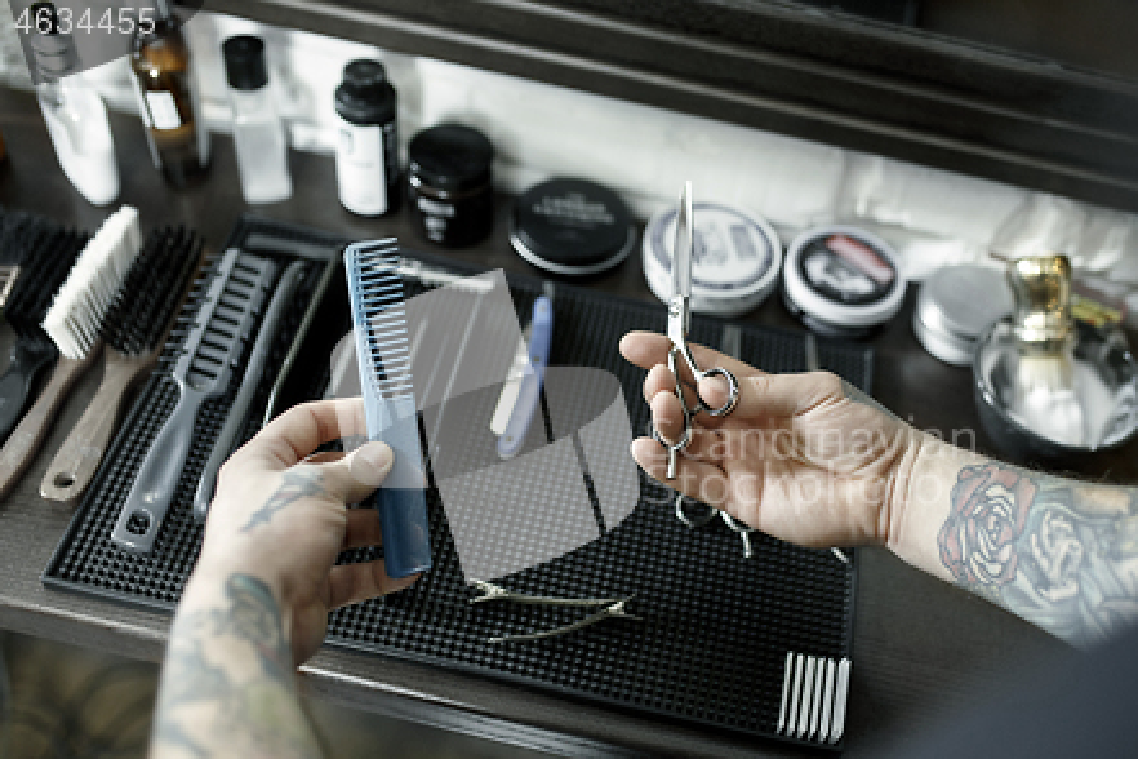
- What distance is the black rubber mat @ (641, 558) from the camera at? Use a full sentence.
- Looking through the camera, the black rubber mat @ (641, 558) is about 66.1 cm away.
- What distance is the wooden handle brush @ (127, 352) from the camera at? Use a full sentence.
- Looking through the camera, the wooden handle brush @ (127, 352) is about 68.5 cm away.
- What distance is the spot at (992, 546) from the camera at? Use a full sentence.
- Looking through the camera, the spot at (992, 546) is about 60.5 cm away.
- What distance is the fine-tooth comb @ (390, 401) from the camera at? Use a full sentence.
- Looking through the camera, the fine-tooth comb @ (390, 401) is about 57.6 cm away.
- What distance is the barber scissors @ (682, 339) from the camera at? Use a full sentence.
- Looking through the camera, the barber scissors @ (682, 339) is about 61.2 cm away.
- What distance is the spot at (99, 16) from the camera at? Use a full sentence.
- Looking through the camera, the spot at (99, 16) is about 72.3 cm away.
